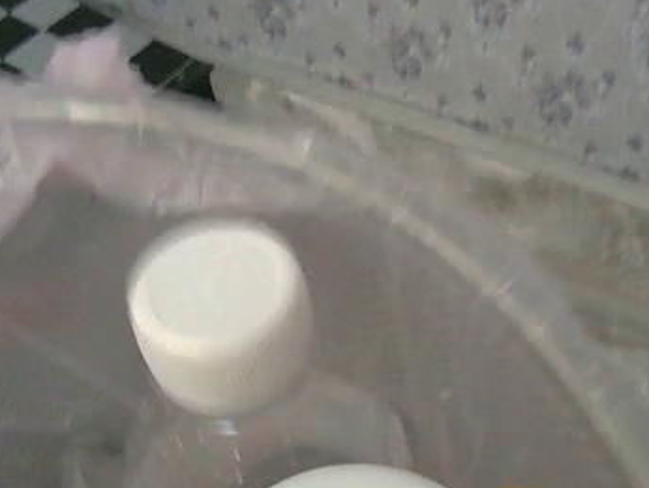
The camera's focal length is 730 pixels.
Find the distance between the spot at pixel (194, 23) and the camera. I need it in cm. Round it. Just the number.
63
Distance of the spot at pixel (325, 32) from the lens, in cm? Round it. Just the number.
57
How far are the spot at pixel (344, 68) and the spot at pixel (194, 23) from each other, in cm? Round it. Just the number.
14
